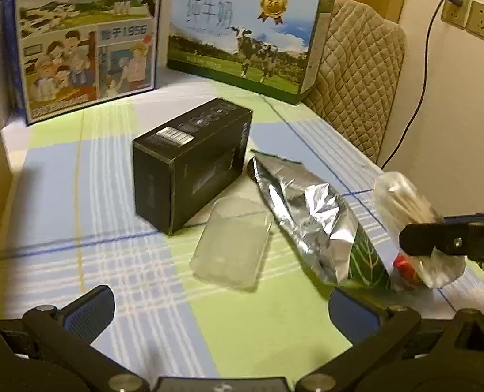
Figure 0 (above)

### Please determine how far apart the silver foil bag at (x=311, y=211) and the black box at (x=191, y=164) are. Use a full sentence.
Taking depth into account, the silver foil bag at (x=311, y=211) and the black box at (x=191, y=164) are 11.2 cm apart.

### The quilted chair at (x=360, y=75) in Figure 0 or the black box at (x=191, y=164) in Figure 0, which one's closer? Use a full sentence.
Of the two, the black box at (x=191, y=164) in Figure 0 and the quilted chair at (x=360, y=75) in Figure 0, the one nearest the camera is the black box.

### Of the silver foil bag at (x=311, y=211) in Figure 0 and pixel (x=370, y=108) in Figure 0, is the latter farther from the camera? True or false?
True

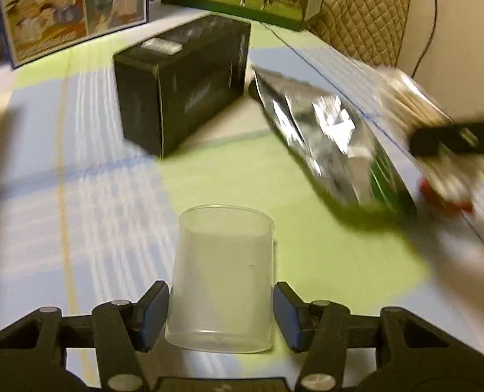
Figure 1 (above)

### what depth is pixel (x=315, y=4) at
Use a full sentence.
The distance from the camera to pixel (x=315, y=4) comes out to 49.8 cm.

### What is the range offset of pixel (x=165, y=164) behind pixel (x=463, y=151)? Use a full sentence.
The front-to-back separation from pixel (x=463, y=151) back to pixel (x=165, y=164) is 11.0 cm.

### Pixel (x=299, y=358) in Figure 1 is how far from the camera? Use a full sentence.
Seen from the camera, pixel (x=299, y=358) in Figure 1 lies at a depth of 15.6 cm.

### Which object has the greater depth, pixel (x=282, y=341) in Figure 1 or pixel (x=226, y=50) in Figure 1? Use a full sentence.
Of pixel (x=282, y=341) in Figure 1 and pixel (x=226, y=50) in Figure 1, the one sitting further away is pixel (x=226, y=50) in Figure 1.

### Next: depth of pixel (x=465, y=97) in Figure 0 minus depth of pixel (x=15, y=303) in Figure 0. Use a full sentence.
The distance from the camera to pixel (x=465, y=97) in Figure 0 exceeds that to pixel (x=15, y=303) in Figure 0 by 49.4 cm.

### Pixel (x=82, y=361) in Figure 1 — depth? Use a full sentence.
Relative to the camera, pixel (x=82, y=361) in Figure 1 sits at a depth of 13.8 cm.

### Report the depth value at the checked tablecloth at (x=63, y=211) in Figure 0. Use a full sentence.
Measured from the camera, the checked tablecloth at (x=63, y=211) in Figure 0 is 27.9 cm away.

